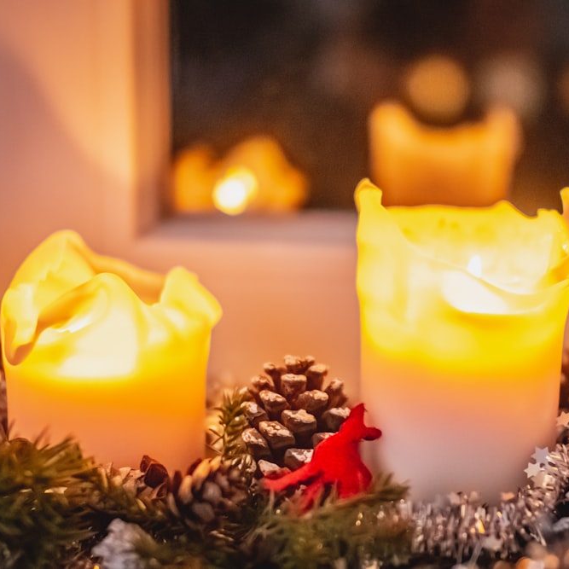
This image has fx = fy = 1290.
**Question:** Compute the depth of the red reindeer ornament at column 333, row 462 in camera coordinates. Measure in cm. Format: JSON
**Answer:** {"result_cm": 40.4}

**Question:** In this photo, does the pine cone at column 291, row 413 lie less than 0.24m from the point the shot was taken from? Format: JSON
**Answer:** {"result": false}

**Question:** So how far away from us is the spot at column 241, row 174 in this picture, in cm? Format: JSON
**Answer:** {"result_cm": 56.9}

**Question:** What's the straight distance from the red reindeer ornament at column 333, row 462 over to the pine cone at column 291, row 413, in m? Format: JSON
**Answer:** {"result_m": 0.029}

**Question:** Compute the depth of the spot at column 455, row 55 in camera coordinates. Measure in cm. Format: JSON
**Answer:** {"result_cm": 55.3}

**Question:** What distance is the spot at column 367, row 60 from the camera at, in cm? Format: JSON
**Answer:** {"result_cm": 55.6}

